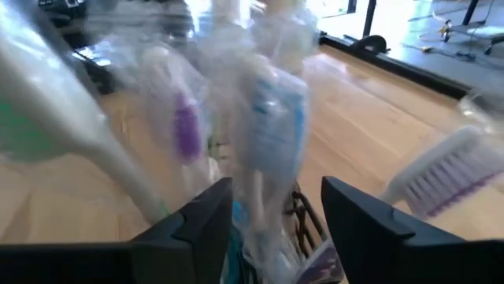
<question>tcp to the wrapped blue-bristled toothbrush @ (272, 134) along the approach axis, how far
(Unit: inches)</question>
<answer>1.1 in</answer>
